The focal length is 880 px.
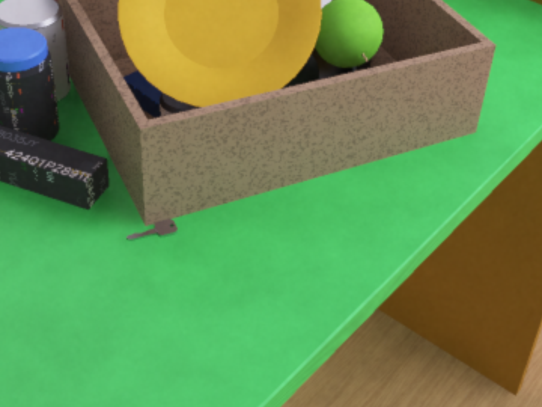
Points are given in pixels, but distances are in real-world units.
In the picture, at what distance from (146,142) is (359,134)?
239 millimetres

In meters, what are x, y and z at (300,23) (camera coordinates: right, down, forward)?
(0.031, -0.189, 0.915)

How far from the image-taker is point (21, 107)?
91.1 centimetres

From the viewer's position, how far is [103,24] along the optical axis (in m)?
1.047

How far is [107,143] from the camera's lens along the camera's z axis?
951 mm

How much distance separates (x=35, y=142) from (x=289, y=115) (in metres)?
0.262

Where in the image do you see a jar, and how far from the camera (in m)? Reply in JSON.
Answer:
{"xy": [20, 82], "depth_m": 0.891}

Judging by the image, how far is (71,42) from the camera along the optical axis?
0.999m

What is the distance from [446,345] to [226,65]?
1041 mm

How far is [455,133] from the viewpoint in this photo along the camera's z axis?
3.279ft

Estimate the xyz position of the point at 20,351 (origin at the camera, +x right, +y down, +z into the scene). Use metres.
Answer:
(-0.209, 0.122, 0.763)

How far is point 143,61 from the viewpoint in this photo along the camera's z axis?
0.909 metres

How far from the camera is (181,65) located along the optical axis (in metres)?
0.919

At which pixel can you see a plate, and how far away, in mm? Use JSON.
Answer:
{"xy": [219, 9], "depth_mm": 926}

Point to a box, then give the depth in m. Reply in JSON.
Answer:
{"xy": [18, 159], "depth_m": 0.887}

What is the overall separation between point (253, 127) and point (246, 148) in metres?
0.025

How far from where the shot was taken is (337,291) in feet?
2.709
